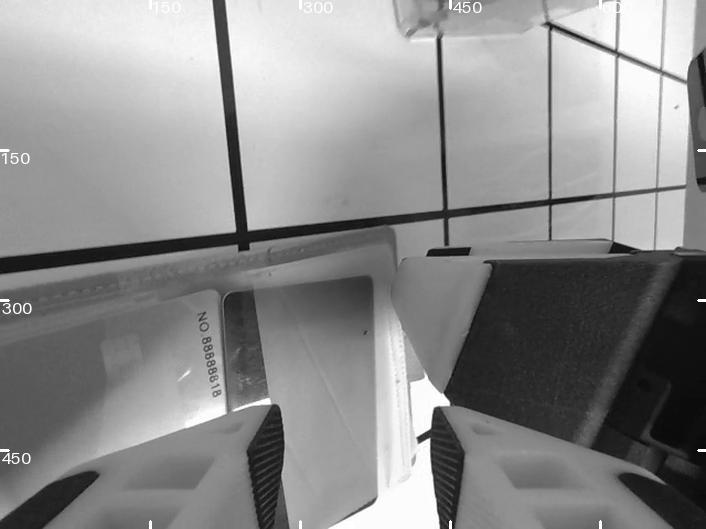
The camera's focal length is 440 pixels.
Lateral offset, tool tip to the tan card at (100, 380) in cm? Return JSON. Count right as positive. {"right_cm": -6.3}
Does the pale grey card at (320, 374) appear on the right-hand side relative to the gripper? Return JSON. {"value": false}
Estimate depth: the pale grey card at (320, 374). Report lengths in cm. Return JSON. {"value_cm": 15.5}
